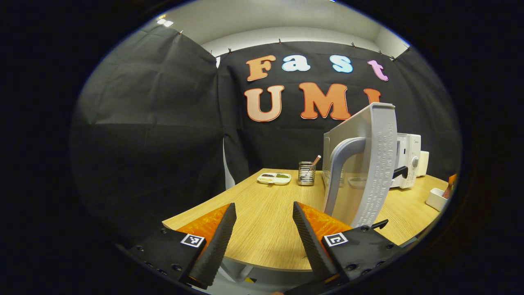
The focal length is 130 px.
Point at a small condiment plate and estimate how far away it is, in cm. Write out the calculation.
Location: (264, 179)
Endpoints: (258, 177), (290, 179)
Size in the image = √((290 − 258)² + (179 − 177)²) = 32 px
Real size ≈ 16.2 cm
Depth = focal length × real size / size in the image = 130 × 16.2 / 32 = 65.8 cm
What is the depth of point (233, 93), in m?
1.04
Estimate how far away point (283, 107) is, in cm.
91.0
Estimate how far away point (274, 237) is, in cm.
21.3
